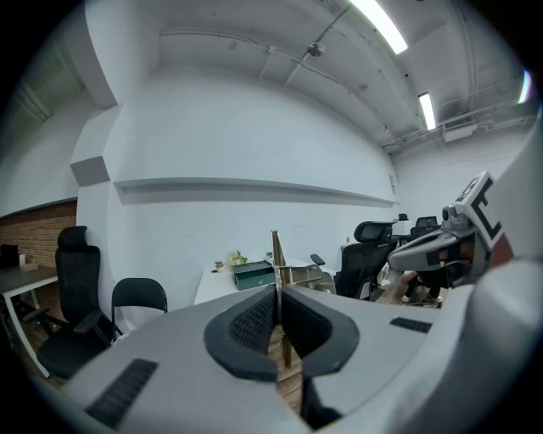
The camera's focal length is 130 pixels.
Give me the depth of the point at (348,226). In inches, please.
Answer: 69.0 inches.
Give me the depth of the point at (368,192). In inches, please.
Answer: 73.7 inches.
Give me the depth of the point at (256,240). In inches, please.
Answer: 45.4 inches.
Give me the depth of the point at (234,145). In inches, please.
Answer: 38.7 inches.
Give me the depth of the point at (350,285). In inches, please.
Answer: 34.7 inches.
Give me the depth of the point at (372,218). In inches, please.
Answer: 84.9 inches.
